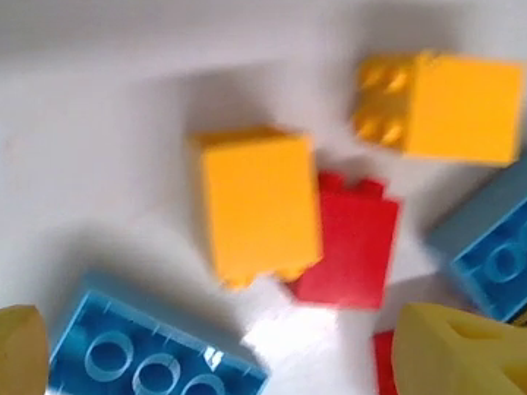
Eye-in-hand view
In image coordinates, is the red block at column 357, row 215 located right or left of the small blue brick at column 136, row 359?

right

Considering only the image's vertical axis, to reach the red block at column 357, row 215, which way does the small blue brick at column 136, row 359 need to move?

up

